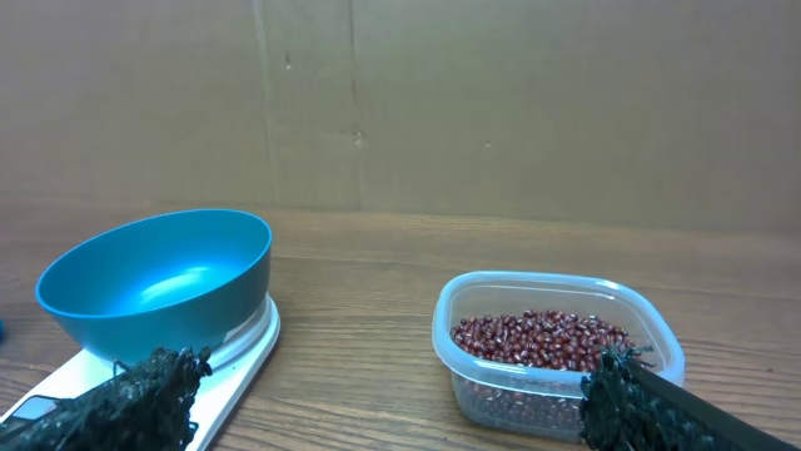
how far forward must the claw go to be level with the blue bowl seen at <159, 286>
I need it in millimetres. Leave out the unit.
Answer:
251
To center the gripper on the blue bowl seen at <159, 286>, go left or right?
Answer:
left
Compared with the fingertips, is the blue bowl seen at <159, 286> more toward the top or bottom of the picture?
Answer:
Top
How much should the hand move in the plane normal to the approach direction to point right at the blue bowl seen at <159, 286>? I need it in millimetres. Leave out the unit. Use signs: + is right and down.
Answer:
(-228, 143)
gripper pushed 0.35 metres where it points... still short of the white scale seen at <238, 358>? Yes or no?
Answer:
No
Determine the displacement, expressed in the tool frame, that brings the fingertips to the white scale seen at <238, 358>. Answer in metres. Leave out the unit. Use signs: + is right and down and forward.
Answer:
(-0.128, 0.162, 0.177)
